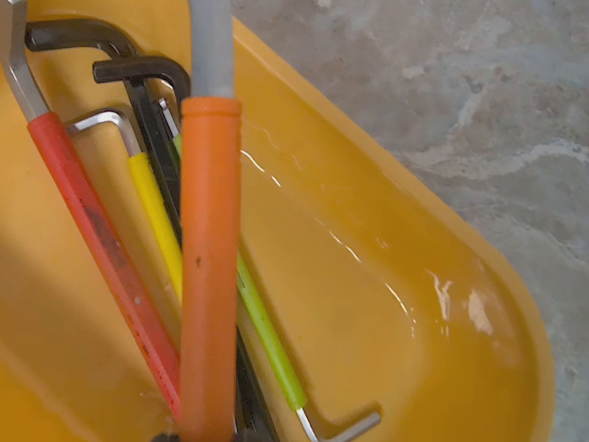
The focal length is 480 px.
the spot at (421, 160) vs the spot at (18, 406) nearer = spot at (18, 406)
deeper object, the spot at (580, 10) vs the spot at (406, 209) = spot at (580, 10)
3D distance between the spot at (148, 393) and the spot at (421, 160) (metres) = 0.165
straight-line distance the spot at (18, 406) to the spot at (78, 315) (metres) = 0.041
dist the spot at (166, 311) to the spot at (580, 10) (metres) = 0.255
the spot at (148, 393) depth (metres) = 0.209
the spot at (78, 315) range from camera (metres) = 0.205
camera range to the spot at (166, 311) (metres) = 0.213
